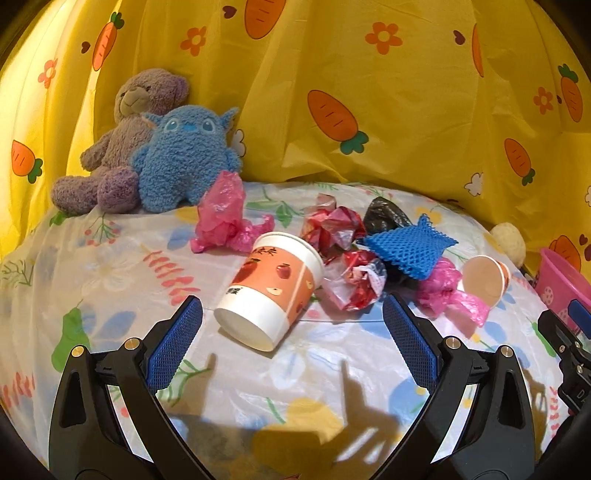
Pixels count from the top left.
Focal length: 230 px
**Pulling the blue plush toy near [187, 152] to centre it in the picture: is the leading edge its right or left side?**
right

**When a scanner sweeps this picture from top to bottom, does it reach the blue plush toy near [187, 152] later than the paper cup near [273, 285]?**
no

